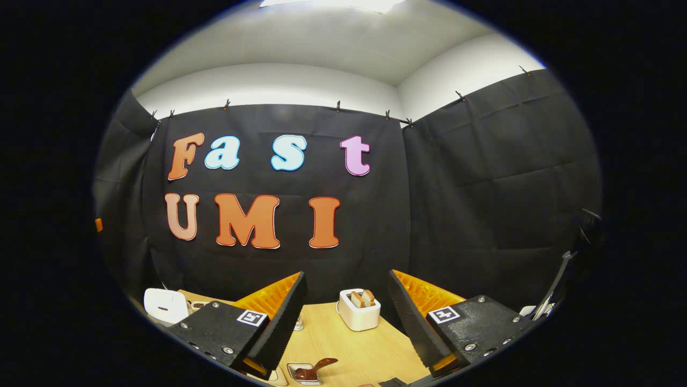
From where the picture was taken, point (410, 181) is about 106.0 cm away.
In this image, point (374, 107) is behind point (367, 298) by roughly 98.4 cm.
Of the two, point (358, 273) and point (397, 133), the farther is point (397, 133).
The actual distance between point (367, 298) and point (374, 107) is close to 177.5 cm.
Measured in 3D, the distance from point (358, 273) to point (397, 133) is 106.5 cm.
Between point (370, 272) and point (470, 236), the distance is 59.7 cm.
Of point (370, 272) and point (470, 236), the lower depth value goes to point (470, 236).
